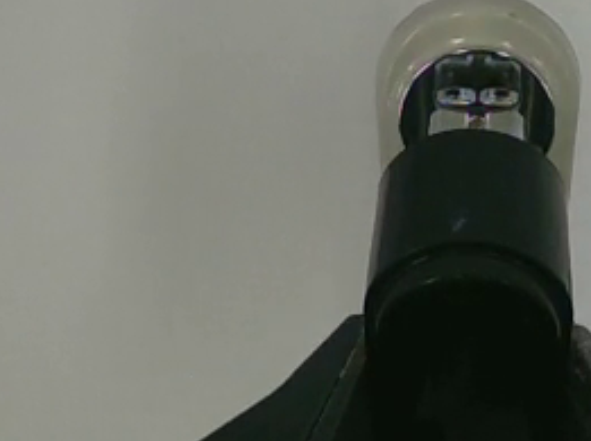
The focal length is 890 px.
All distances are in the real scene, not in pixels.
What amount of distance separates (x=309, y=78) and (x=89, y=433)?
17.6 cm

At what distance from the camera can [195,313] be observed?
14.95 inches

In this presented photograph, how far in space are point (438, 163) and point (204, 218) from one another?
0.26 meters

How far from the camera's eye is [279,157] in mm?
373

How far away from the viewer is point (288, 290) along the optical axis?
1.196 feet

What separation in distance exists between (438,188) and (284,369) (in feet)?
0.81

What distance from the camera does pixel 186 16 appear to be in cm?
40.0

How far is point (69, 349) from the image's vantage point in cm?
40.2

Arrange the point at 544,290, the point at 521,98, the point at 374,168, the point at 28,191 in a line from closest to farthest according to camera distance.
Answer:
the point at 544,290 → the point at 521,98 → the point at 374,168 → the point at 28,191

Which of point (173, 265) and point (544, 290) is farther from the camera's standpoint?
point (173, 265)

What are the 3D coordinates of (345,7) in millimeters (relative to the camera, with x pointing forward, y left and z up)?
(370, -21, 88)

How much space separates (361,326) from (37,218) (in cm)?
30.2

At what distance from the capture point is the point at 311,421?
0.10 meters

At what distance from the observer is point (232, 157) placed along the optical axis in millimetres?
382

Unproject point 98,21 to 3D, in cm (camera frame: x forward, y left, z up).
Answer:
(41.7, 8.6, 8.9)

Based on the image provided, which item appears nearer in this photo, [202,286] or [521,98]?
[521,98]

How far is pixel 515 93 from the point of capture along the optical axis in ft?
0.48

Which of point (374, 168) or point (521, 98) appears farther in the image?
point (374, 168)

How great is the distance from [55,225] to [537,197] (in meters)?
0.32

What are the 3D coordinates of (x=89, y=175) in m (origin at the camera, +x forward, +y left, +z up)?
(0.409, 0.088, 0.020)

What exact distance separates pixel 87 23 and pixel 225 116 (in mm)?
84

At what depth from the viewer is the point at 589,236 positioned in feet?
1.05

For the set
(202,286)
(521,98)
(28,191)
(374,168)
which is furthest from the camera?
(28,191)
